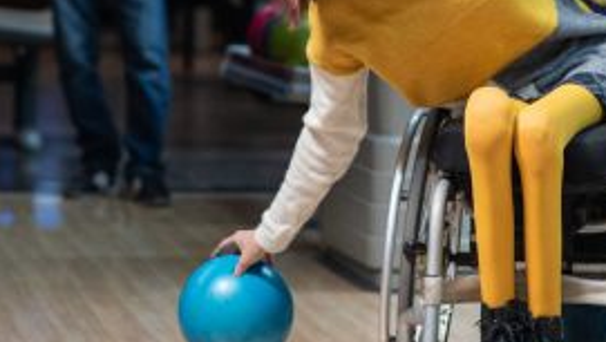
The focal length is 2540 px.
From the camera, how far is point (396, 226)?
450 cm

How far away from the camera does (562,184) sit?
437 cm

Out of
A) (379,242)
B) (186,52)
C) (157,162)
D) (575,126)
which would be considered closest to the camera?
(575,126)

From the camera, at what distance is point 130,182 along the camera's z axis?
7.83m

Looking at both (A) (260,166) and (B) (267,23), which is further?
(A) (260,166)

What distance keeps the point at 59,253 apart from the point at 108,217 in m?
0.67

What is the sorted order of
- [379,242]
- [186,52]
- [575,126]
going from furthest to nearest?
[186,52]
[379,242]
[575,126]

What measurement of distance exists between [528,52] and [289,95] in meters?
2.35

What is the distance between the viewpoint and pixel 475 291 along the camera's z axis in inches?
177

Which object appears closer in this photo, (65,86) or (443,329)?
(443,329)

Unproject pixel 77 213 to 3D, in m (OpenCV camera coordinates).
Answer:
(-0.67, 0.13, 7.54)

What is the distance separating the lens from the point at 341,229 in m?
6.65

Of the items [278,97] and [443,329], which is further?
[278,97]

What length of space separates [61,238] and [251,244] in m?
2.44

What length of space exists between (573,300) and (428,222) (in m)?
0.29

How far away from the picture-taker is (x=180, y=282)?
6375 millimetres

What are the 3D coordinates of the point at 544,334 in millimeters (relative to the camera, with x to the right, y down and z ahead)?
(412, 278, 4348)

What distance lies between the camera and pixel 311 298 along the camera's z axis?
20.3 feet

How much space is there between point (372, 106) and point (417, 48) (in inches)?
78.1

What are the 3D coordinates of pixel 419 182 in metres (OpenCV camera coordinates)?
(0.21, 0.02, 4.52)

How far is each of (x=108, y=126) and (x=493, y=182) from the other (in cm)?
369

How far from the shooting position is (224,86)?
1178 centimetres

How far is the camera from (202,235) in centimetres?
715
